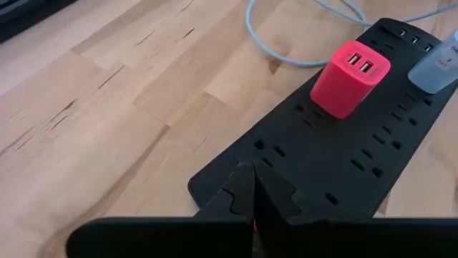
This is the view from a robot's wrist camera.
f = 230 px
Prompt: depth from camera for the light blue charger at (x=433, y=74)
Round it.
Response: 20 cm

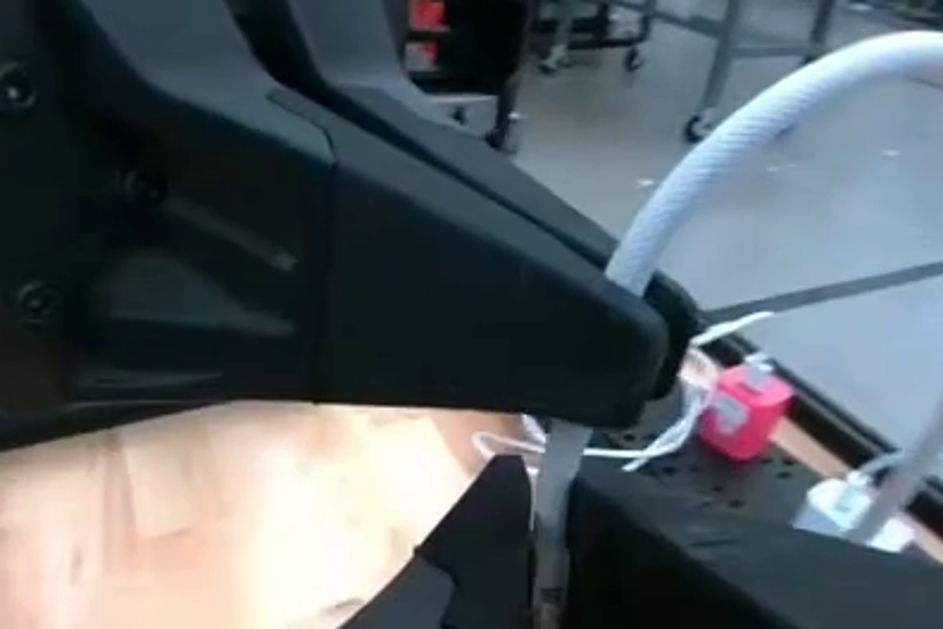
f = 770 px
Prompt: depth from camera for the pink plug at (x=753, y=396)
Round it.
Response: 42 cm

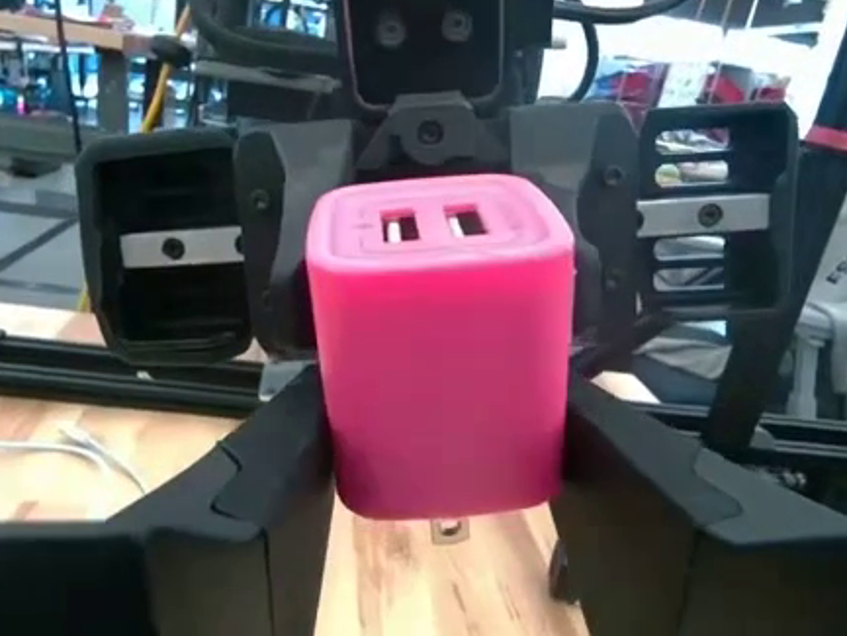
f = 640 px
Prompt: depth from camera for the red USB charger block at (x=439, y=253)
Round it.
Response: 8 cm

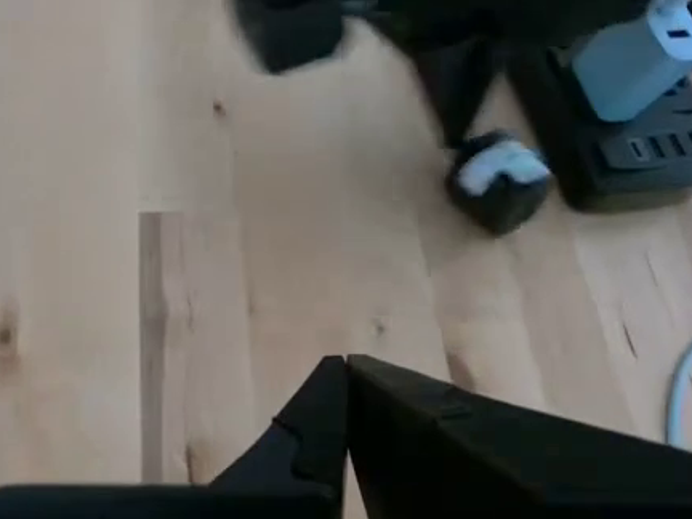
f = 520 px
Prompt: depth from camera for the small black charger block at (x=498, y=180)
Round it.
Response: 25 cm

